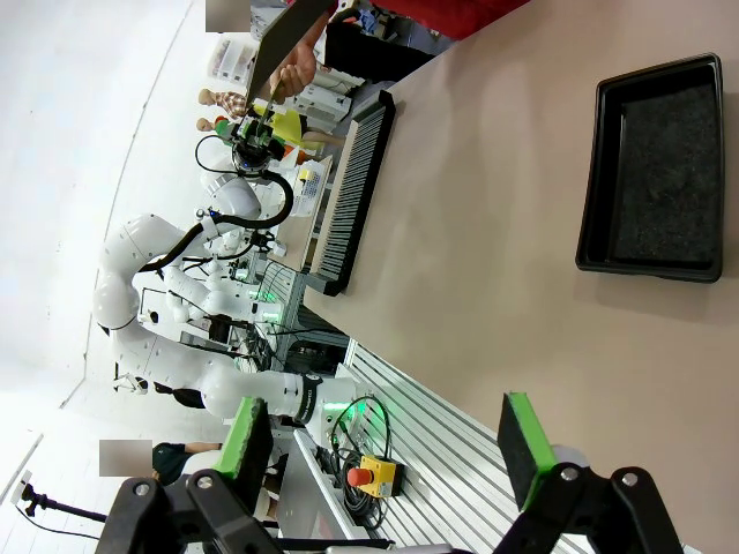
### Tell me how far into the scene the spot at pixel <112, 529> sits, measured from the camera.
8 centimeters.

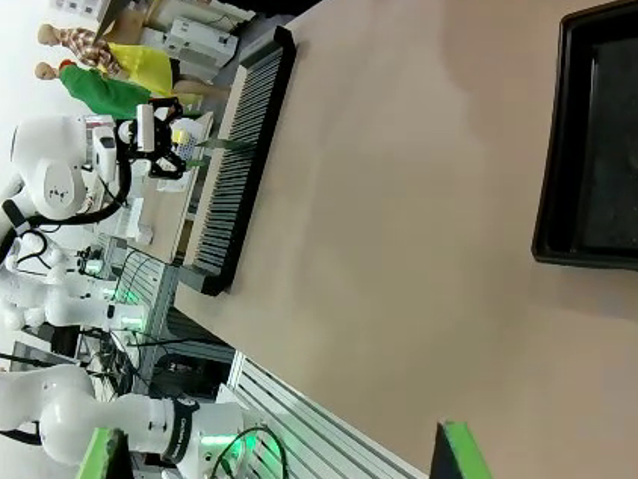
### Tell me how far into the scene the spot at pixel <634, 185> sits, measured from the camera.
31 centimeters.

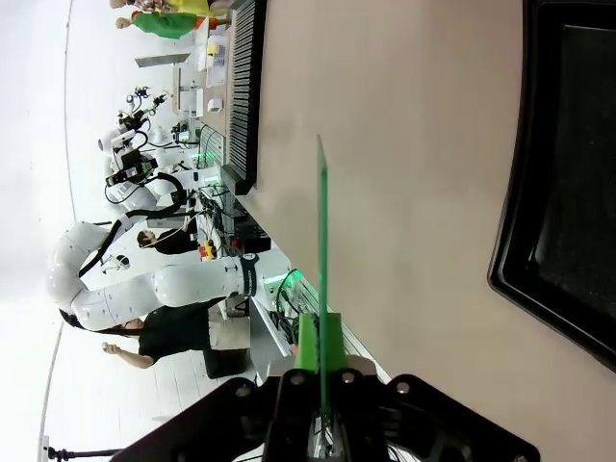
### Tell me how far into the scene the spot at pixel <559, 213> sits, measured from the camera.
17 centimeters.

